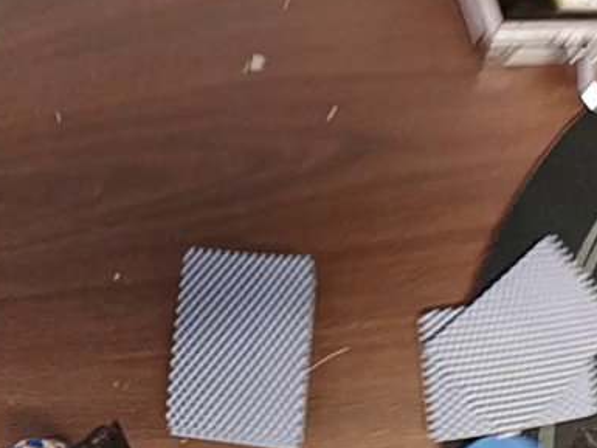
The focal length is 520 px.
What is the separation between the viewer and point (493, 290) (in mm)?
240

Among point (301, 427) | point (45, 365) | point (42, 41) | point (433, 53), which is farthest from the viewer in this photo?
point (42, 41)

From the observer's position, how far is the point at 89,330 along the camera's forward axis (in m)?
0.259

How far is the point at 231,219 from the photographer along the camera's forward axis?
0.269 meters

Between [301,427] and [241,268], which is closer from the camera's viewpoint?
[301,427]

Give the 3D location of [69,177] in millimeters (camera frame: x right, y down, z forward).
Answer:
(-134, -26, 285)

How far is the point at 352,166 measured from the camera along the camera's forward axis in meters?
0.270

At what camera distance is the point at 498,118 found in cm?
27.0

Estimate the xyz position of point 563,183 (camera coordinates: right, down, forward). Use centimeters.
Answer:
(14.2, -2.1, 25.4)

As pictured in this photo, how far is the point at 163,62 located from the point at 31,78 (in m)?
0.097

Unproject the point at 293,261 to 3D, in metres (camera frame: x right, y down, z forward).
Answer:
(-0.002, 0.018, 0.258)

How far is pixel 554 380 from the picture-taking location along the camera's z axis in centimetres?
22.5

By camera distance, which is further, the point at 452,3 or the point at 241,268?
the point at 452,3

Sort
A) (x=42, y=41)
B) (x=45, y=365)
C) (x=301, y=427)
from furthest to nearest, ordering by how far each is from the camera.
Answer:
(x=42, y=41)
(x=45, y=365)
(x=301, y=427)

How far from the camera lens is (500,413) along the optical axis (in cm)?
22.4

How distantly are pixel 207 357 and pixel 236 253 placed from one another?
0.054 metres

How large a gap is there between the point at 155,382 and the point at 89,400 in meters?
0.040

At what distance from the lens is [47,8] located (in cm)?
32.7

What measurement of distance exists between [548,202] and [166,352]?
21.1 cm

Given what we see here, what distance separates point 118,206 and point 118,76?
3.36 inches

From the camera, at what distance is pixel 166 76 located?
0.298m

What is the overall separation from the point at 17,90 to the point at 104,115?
0.252 ft
